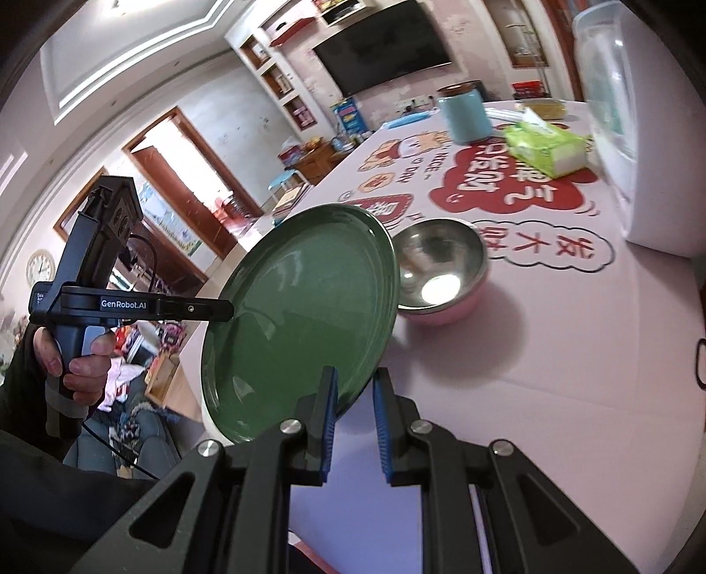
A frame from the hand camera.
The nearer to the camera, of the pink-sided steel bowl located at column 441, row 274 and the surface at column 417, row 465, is the surface at column 417, row 465.
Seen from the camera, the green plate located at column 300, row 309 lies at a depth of 6.8 in.
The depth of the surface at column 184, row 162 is 116.2 in.
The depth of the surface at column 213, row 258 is 121.6 in.
